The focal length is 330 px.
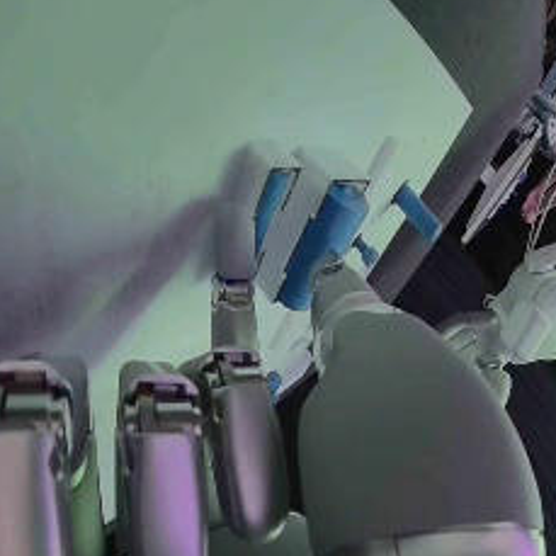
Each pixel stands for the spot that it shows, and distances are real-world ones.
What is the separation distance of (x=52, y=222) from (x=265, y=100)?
0.08 metres

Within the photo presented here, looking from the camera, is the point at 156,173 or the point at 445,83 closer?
the point at 156,173

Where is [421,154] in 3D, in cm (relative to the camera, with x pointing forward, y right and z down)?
(25.3, 11.9, -8.5)

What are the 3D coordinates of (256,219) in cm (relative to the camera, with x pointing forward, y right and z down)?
(13.3, -0.9, -1.9)

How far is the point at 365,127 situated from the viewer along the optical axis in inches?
6.67

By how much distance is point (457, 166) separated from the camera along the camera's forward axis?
390mm

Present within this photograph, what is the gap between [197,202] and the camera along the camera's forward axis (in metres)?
0.12

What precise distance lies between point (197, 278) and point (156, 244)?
3.3 cm

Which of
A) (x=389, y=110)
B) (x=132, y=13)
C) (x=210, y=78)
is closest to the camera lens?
(x=132, y=13)

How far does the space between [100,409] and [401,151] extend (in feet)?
0.77

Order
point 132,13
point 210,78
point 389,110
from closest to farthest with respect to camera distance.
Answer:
point 132,13
point 210,78
point 389,110

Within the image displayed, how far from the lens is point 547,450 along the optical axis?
1482mm

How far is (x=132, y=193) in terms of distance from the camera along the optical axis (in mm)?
98

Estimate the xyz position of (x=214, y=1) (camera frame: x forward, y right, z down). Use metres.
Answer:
(0.078, -0.017, -0.062)

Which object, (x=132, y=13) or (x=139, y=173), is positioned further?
(x=139, y=173)

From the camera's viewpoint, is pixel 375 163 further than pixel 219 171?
Yes

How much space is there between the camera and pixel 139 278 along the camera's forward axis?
0.12 m

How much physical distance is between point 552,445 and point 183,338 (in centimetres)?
242.1

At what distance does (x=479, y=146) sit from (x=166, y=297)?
0.47m

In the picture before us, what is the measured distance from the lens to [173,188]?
10.9 cm

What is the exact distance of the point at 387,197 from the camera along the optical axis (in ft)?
0.81

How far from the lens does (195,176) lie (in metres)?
0.11

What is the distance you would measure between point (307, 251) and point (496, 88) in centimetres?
32.9
